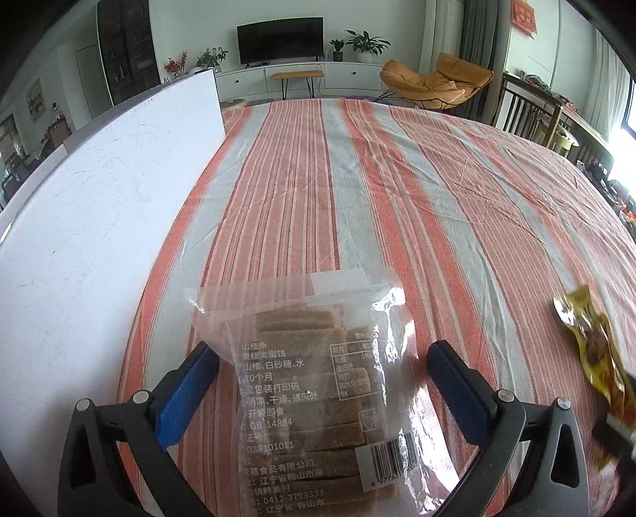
* **distance from camera to the point at 412,220:** 158mm
* **the point at 114,241 or the point at 469,216 in front:** The point at 114,241
* **lens-to-point at 274,318 distance:** 98mm
